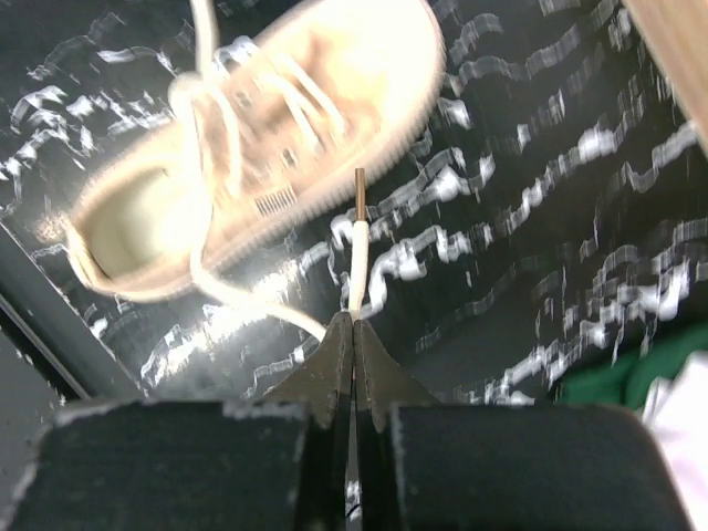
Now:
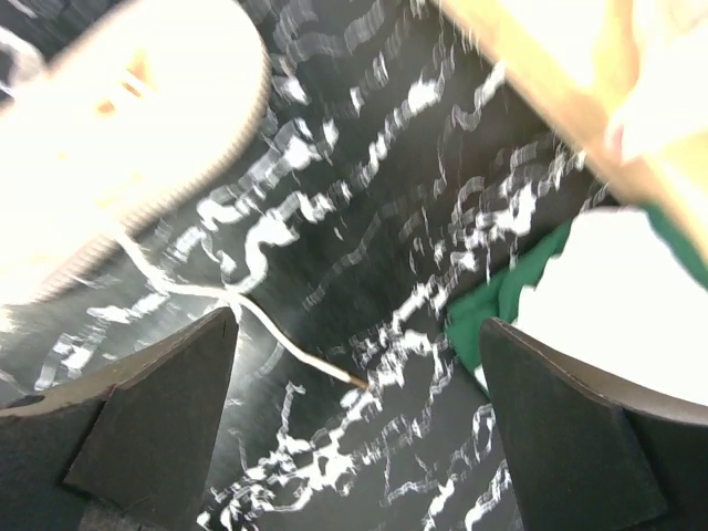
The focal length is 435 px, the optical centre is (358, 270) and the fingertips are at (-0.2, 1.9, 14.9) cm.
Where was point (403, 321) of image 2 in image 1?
[512, 384]
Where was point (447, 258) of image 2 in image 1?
[576, 326]
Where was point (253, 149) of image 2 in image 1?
[400, 171]
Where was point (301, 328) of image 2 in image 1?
[410, 367]
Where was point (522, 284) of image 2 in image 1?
[656, 375]
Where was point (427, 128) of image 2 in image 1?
[591, 182]
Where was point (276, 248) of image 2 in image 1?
[399, 281]
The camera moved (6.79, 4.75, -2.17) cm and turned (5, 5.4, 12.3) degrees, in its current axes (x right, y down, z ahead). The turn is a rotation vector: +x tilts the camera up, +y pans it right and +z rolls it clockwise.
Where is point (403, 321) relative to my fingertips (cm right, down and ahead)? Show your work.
Same point in image 1: (512, 384)
Lens distortion: small
Without the rotation = (512, 384) rotated by (-5, -5.4, -12.3) degrees = (495, 390)
Parallax in x = 495 − 403 = 92 px
Pixels from centre = 495 − 358 = 137 px
Depth = (focal length × move right − pixels from centre × move ahead) / parallax = (435 × 6.79 − 137 × (-2.17)) / 92 = (2953.65 − (-297.29)) / 92 = 3250.94 / 92 = 35.3 cm
Right of the camera = (x − centre x) × depth / focal length = (403 − 358) × 35.3 / 435 = 3.7 cm
Down from the camera = (y − centre y) × depth / focal length = (321 − 270) × 35.3 / 435 = 4.1 cm
From the fingertips = (right, down, depth) − fingertips = (3.7, 4.1, 35.3) − (-0.2, 1.9, 14.9) = (3.9, 2.2, 20.4) cm
Would the fingertips close on that exact spot? no
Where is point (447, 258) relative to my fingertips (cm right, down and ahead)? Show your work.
Same point in image 1: (576, 326)
Lens distortion: small
Without the rotation = (576, 326) rotated by (-5, -5.4, -12.3) degrees = (540, 319)
Parallax in x = 540 − 447 = 93 px
Pixels from centre = 540 − 358 = 182 px
Depth = (focal length × move right − pixels from centre × move ahead) / parallax = (435 × 6.79 − 182 × (-2.17)) / 93 = (2953.65 − (-394.94)) / 93 = 3348.59 / 93 = 36.0 cm
Right of the camera = (x − centre x) × depth / focal length = (447 − 358) × 36.0 / 435 = 7.4 cm
Down from the camera = (y − centre y) × depth / focal length = (258 − 270) × 36.0 / 435 = -1.0 cm
From the fingertips = (right, down, depth) − fingertips = (7.4, -1.0, 36.0) − (-0.2, 1.9, 14.9) = (7.6, -2.9, 21.1) cm
Would the fingertips close on that exact spot? no
